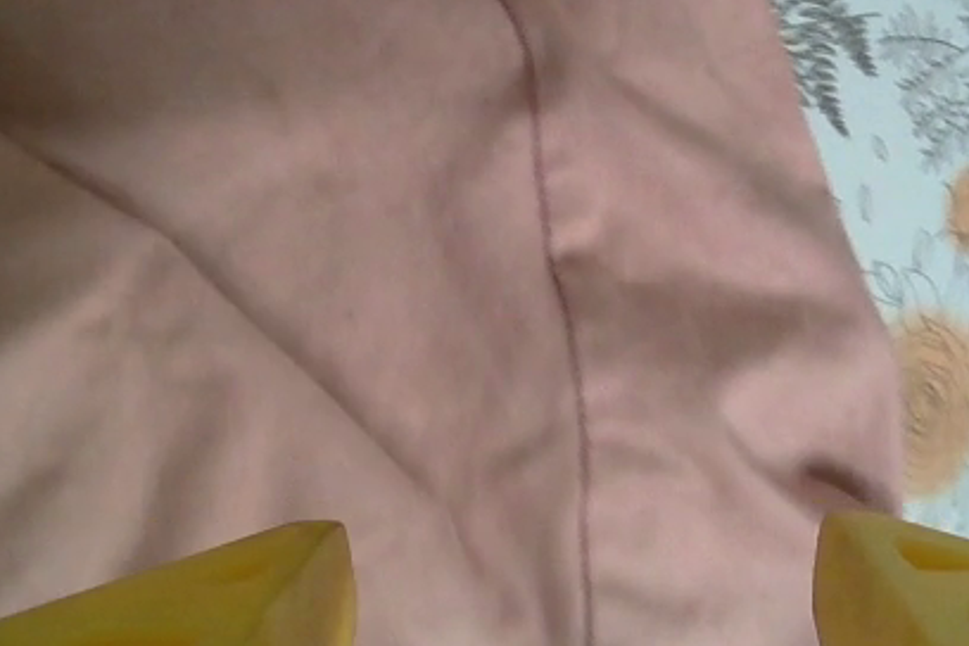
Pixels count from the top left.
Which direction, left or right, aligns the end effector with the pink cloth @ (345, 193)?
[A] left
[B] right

A

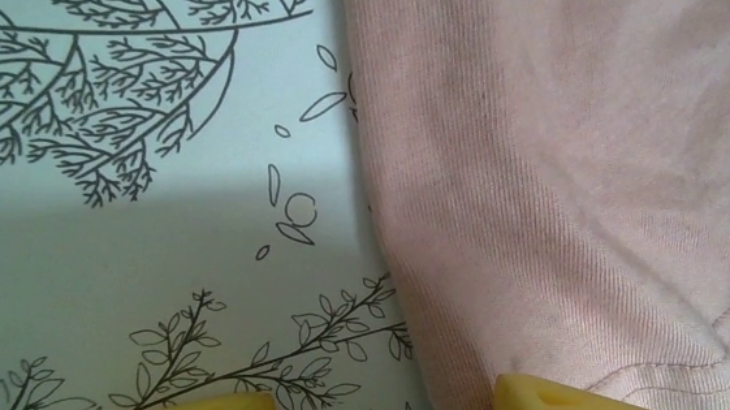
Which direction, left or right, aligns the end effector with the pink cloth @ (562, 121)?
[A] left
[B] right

B

